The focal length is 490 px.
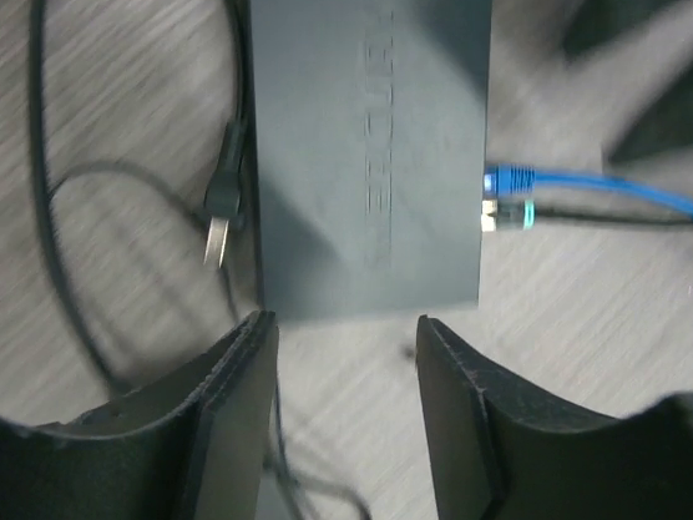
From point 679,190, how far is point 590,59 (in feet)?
0.333

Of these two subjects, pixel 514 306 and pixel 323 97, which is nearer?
pixel 323 97

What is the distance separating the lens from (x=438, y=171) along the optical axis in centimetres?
20.7

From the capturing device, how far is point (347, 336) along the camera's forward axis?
240mm

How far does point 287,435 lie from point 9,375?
12.2cm

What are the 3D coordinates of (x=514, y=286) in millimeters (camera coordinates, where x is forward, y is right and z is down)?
(262, 91, 14)

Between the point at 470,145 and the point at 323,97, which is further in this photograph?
the point at 470,145

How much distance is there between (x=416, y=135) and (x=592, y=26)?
0.322 ft

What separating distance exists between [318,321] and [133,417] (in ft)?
0.452

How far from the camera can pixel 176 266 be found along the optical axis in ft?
0.686

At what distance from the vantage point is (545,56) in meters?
0.239

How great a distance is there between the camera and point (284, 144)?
7.43 inches

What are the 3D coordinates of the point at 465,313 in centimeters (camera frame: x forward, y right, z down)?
(25.7, 6.3, 2.8)

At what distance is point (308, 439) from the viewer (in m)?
0.245

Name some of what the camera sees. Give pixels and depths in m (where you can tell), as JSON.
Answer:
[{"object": "blue cable", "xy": [630, 186]}, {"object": "blue plug", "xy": [507, 180], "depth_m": 0.226}, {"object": "teal-tipped plug", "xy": [505, 217], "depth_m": 0.230}]

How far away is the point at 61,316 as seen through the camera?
200 millimetres

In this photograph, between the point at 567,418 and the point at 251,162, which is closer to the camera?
the point at 567,418

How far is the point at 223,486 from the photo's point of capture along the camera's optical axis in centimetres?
8.7
